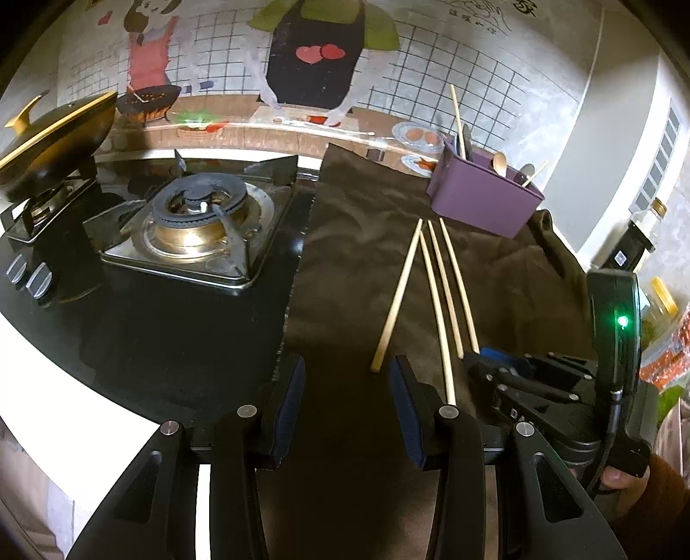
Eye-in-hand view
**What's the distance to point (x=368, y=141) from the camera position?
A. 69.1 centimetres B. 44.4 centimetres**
B

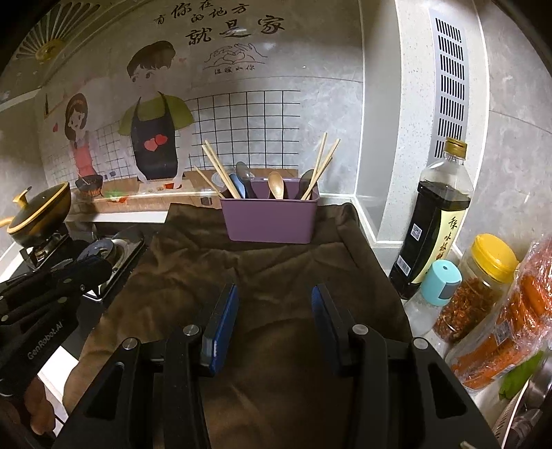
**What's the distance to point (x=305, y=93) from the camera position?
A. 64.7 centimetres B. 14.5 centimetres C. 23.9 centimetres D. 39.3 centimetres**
D

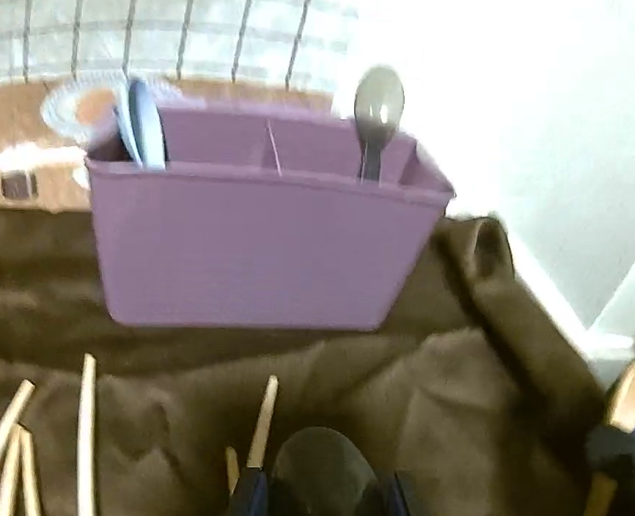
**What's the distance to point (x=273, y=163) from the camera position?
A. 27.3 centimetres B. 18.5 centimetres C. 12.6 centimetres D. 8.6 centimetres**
A

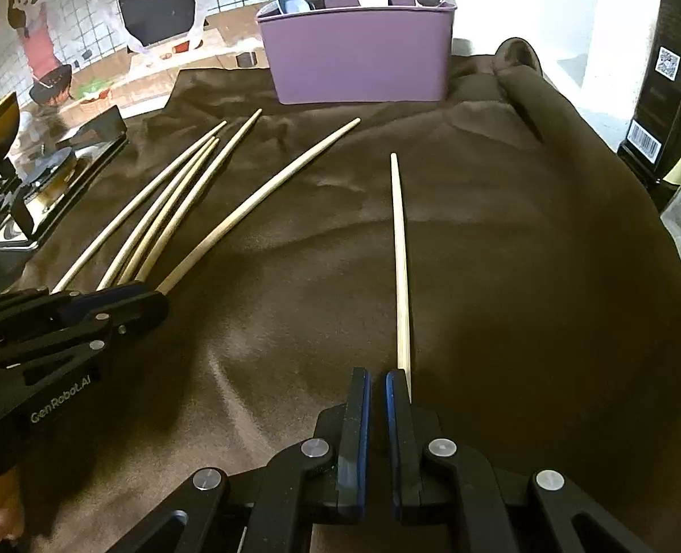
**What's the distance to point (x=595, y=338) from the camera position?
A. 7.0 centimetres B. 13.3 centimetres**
B

